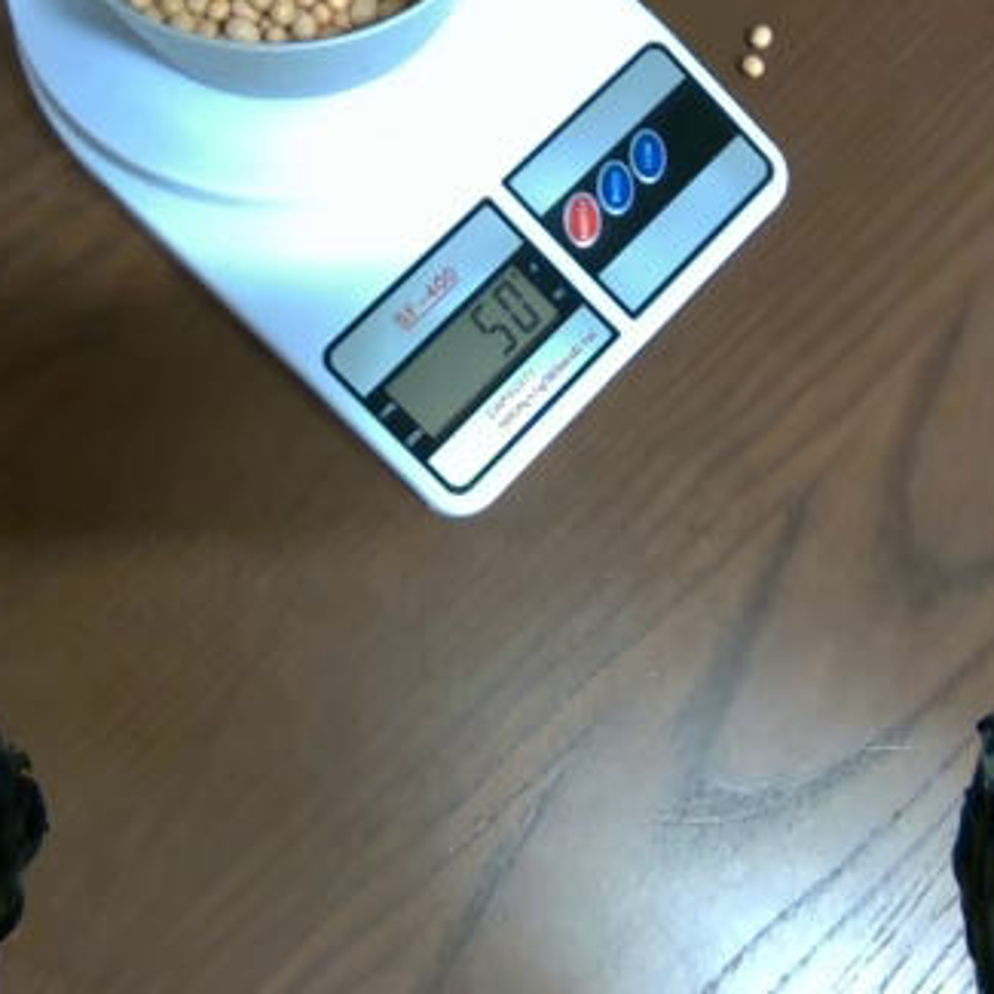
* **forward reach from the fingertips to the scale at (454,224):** 209 mm
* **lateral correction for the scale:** 14 mm to the left
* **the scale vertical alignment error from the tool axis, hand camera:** 4 mm up
